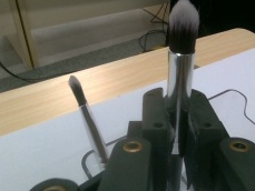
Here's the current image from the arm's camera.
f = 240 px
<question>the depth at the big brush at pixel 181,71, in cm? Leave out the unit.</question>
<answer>8.0</answer>
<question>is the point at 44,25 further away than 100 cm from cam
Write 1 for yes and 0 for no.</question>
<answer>1</answer>
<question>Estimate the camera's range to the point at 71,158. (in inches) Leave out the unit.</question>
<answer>9.7</answer>
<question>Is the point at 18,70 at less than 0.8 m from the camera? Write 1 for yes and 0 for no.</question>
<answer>0</answer>
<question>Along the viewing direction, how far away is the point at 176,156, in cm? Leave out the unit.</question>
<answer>8.8</answer>
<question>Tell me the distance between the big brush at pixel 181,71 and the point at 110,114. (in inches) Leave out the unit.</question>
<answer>8.7</answer>
